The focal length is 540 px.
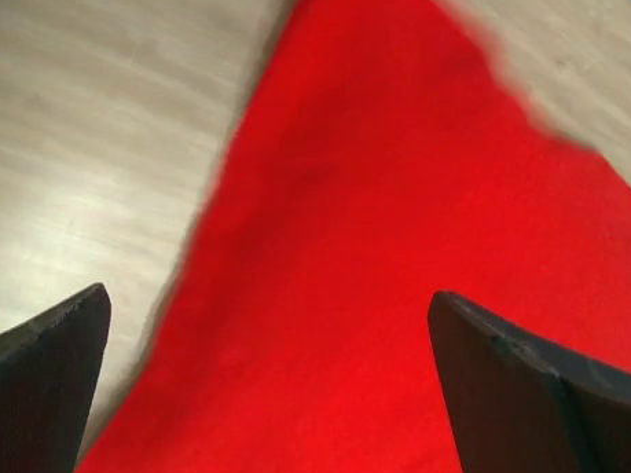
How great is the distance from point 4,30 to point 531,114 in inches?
10.95

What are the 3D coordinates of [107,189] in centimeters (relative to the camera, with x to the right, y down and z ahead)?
(-9.3, -2.1, 23.7)

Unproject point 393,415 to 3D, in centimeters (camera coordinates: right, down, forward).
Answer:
(5.3, 12.3, 37.5)

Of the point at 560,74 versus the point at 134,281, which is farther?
the point at 560,74

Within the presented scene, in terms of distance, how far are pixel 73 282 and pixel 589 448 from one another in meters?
0.23

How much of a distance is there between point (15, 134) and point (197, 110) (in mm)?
76

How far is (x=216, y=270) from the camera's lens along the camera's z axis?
10.86 inches

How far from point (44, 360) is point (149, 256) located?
0.520 ft

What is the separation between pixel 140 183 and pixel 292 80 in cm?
8.6

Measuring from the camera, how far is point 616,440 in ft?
0.23

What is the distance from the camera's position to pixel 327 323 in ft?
1.05

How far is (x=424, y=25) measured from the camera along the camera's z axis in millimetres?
273

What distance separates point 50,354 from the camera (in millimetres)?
105

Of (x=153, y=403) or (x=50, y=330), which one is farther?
(x=153, y=403)

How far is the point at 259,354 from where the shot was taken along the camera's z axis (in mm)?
307

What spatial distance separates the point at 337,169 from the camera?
0.28m

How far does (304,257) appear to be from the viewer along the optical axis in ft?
0.97

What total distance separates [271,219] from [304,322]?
0.228 ft

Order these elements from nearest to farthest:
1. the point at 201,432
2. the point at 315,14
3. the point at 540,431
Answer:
the point at 540,431, the point at 315,14, the point at 201,432

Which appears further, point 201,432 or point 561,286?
point 561,286

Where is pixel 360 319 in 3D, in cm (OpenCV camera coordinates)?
(2.7, 5.0, 33.0)

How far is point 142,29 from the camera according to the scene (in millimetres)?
218

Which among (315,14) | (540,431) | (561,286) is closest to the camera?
(540,431)
